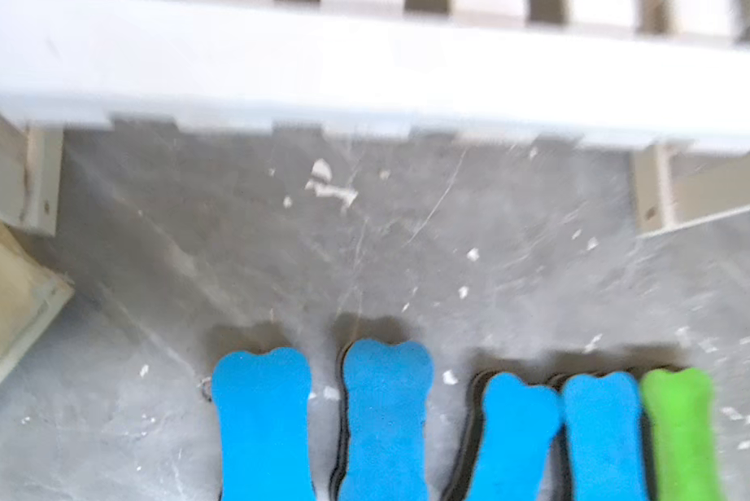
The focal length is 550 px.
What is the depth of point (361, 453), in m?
0.221
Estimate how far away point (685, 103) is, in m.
0.127
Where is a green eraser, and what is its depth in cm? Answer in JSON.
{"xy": [676, 393], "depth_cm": 25.4}
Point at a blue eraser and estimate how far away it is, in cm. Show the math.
Pixel: (258, 382)
Edge pixels: (222, 451), (308, 447)
Size in the image = √((308 − 222)² + (451 − 447)²) = 86 px
Physical size ≈ 3.3 cm
Distance from the camera = focal length × physical size / size in the image = 550 × 3.3 / 86 = 21.1 cm
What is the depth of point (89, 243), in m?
0.230
